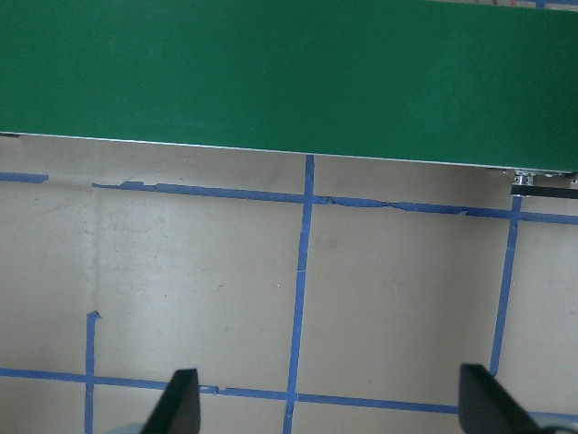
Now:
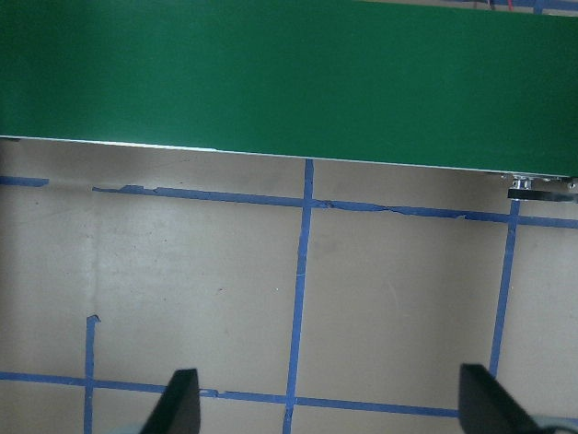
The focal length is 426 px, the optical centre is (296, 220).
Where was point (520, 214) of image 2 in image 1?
[522, 210]
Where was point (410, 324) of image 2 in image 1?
[411, 321]
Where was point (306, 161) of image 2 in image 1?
[307, 157]
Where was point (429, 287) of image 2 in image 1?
[430, 283]
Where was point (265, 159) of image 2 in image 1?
[266, 155]
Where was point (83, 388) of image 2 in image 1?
[83, 384]
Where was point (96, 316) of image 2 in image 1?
[96, 312]
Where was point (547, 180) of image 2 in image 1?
[549, 175]
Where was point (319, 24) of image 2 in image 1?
[320, 19]
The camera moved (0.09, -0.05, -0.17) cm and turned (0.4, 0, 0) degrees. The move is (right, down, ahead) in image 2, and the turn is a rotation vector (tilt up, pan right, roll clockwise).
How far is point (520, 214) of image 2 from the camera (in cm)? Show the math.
Match in image 1: (522, 210)
Lens distortion: small
Corrected for the turn = (522, 210) rotated by (-0.4, 0, 0) degrees = (522, 213)
Parallax in x = 522 - 520 = 2 px, too small to triangulate
Estimated depth: about 49.7 cm
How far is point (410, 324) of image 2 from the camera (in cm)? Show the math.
Match in image 1: (411, 321)
Lens distortion: small
Corrected for the turn = (411, 321) rotated by (-0.4, 0, 0) degrees = (411, 324)
Parallax in x = 411 - 410 = 1 px, too small to triangulate
Estimated depth: about 51.4 cm
